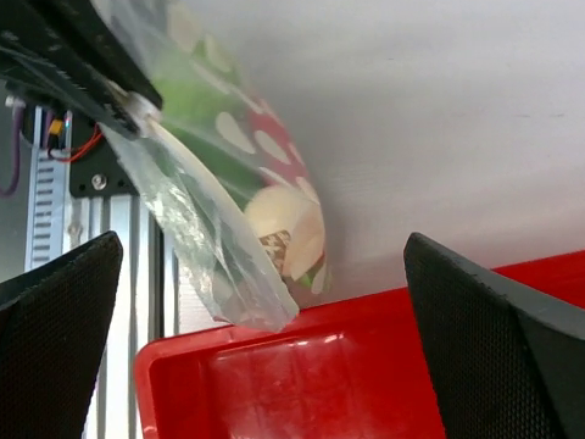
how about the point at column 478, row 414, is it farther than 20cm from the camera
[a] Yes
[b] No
b
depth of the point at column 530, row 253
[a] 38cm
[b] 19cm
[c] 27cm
a
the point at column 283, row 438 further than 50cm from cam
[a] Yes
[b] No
b
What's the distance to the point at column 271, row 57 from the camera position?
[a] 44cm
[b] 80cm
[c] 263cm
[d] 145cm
a
